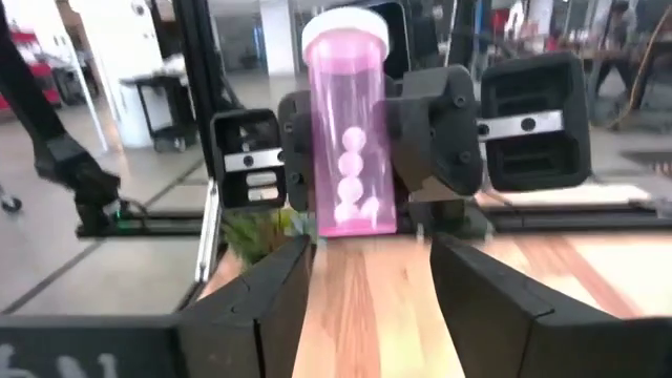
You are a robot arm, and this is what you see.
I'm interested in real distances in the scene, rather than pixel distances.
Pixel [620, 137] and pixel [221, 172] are 15 feet apart.
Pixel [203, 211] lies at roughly 2 feet from the camera.
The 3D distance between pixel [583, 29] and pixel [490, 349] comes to 16 feet.
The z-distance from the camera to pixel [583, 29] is 12 feet.
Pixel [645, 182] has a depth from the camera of 8 feet.
